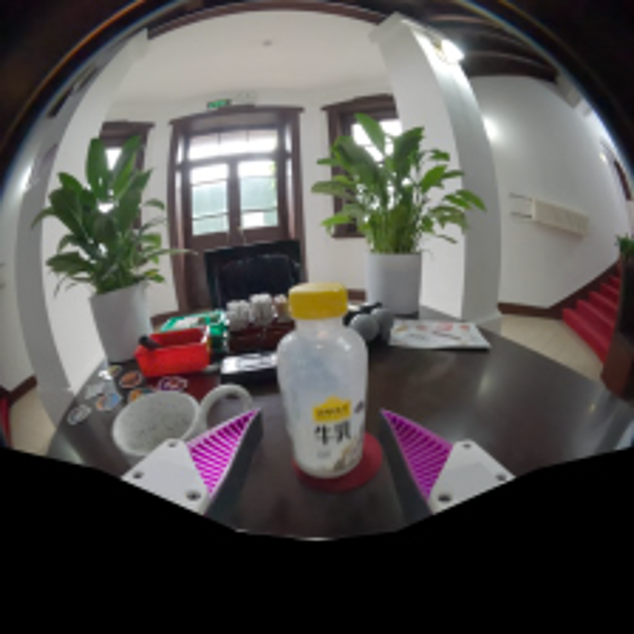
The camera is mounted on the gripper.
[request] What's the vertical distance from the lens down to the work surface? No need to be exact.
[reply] 203 mm
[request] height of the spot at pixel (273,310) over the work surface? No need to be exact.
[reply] 60 mm
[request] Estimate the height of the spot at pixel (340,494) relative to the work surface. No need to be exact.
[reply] 0 mm
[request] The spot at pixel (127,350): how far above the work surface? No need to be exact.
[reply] 25 mm
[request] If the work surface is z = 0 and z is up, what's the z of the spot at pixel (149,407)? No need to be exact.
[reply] 68 mm
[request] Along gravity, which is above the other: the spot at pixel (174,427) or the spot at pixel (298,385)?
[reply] the spot at pixel (298,385)
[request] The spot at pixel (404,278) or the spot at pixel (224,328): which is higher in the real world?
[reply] the spot at pixel (404,278)
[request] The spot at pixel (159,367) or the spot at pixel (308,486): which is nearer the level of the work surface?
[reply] the spot at pixel (308,486)
